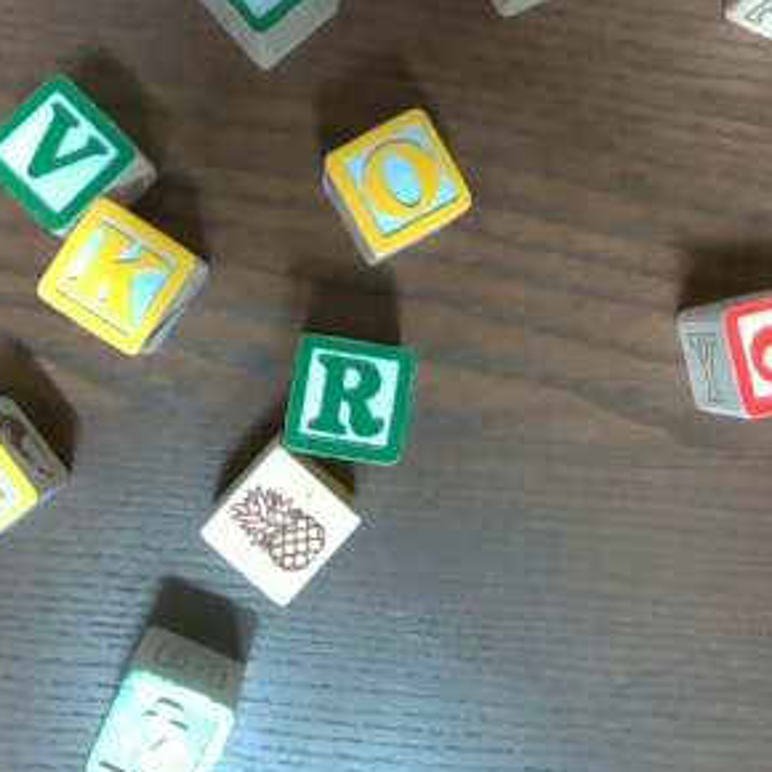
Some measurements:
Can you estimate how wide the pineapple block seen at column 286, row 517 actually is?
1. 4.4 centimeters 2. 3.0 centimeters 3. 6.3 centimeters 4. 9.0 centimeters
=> 2
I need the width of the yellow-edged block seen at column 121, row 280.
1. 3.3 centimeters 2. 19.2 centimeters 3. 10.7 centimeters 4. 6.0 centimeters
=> 1
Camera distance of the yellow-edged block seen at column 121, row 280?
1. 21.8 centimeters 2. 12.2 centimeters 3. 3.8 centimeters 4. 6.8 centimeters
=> 1
